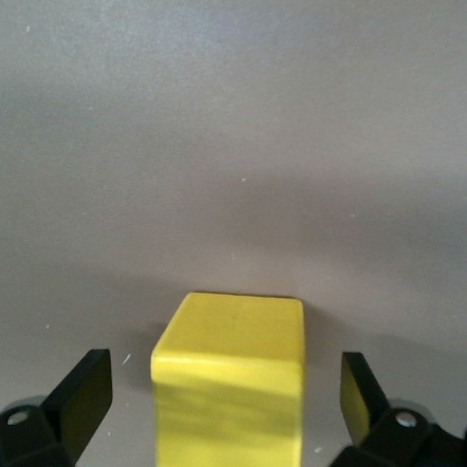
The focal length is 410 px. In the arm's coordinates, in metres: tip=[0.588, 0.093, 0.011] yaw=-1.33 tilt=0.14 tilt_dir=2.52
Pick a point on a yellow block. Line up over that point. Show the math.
Yellow block: at (228, 377)
Where the gripper would land: (230, 363)
Offset right in the picture ≈ 0.005 m
Offset up in the picture ≈ 0.015 m, after correcting for the viewing angle (in raw pixels, the point is below the landing spot)
Picture right, in the arm's axes = (cos(yaw), sin(yaw)) = (cos(-1.33), sin(-1.33)) = (0.238, -0.971)
Picture up, in the arm's axes = (-sin(yaw), cos(yaw)) = (0.971, 0.238)
Move = offset right * picture right + offset up * picture up = 0.005 * (0.238, -0.971) + 0.015 * (0.971, 0.238) = (0.016, -0.001) m
Target = tip + move = (0.588, 0.093) + (0.016, -0.001) = (0.604, 0.092) m
Length of the move = sqrt(0.016^2 + (-0.001)^2) = 0.016 m
Lined up to begin with (within 0.02 m)? 0.016 < 0.02, so yes
